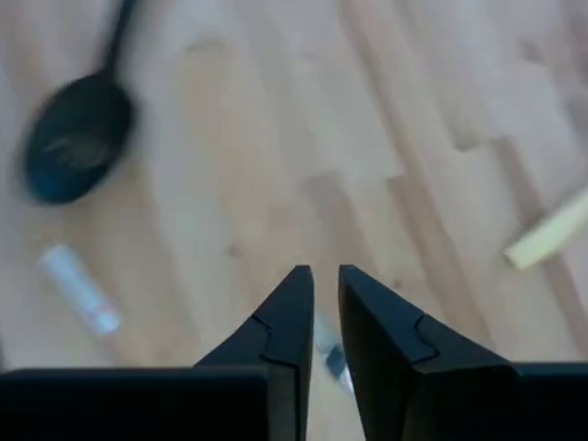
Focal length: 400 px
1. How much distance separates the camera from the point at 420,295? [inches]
11.2 inches
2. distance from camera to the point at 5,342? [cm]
28.2 centimetres
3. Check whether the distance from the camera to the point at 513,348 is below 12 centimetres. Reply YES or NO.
NO
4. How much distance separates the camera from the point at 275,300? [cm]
8.3 centimetres
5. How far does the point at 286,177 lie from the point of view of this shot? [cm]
29.2 centimetres
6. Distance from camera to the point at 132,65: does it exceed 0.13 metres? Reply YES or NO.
YES
